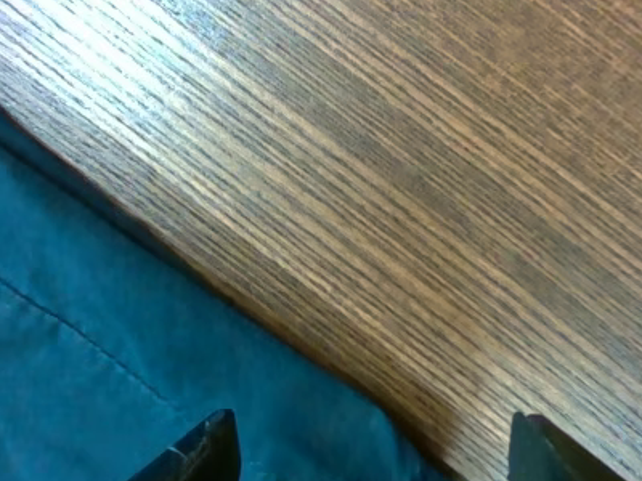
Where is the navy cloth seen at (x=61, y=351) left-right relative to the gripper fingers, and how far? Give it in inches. My estimate is 2.9 inches left.
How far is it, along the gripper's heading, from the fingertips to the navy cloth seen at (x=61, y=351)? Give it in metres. The navy cloth seen at (x=61, y=351): 0.024 metres.
